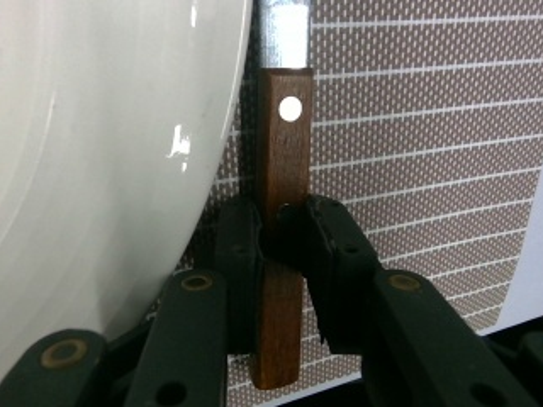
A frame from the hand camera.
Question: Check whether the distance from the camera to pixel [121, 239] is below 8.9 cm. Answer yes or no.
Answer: Yes

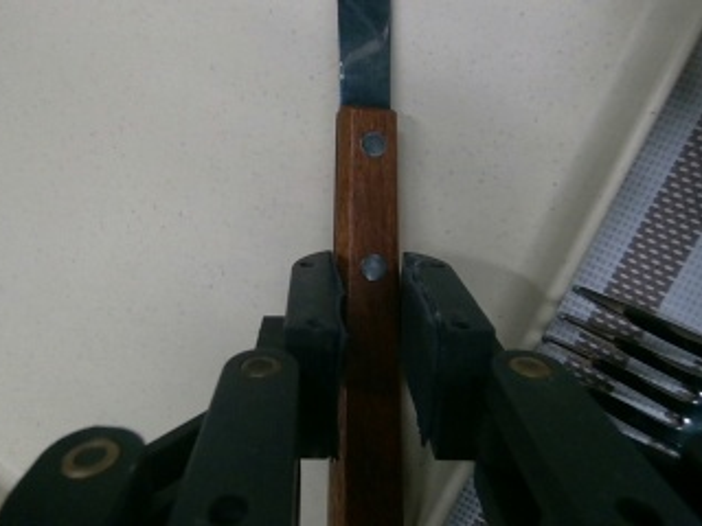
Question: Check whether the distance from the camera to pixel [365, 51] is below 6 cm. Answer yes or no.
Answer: No

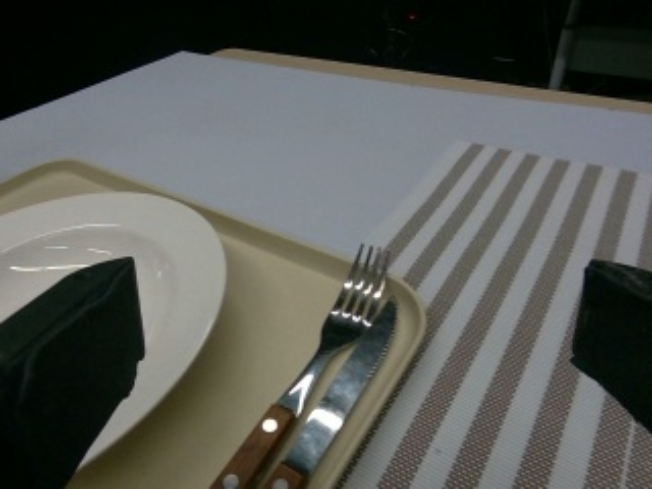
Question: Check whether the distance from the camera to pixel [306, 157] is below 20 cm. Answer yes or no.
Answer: No

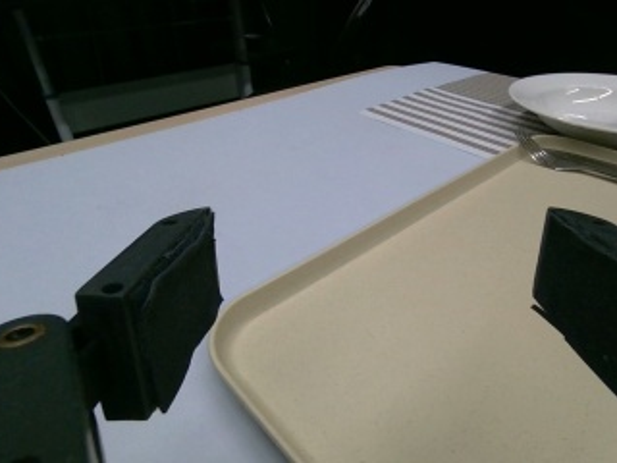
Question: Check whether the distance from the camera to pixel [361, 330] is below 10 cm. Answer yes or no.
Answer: No

